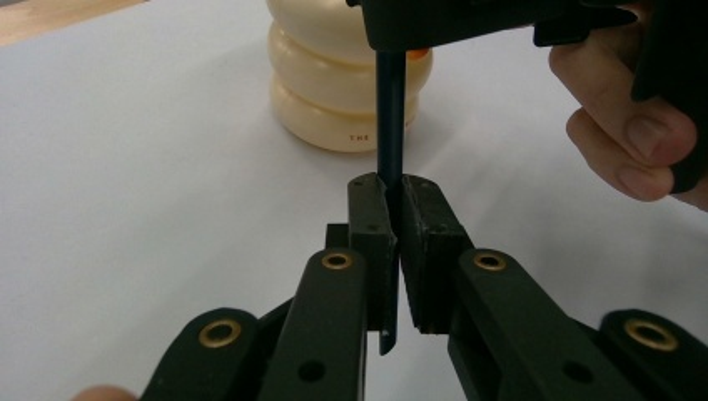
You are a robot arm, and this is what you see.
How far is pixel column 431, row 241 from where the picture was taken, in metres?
Its depth is about 0.075 metres.
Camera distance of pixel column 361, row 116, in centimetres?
Estimated at 21.3 centimetres.
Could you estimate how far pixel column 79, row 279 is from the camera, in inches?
Looks like 6.7 inches.
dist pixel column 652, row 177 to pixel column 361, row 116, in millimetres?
About 139 millimetres, straight-line.
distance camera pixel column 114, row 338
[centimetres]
Looks like 15.6 centimetres.
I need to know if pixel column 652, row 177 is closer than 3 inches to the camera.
No
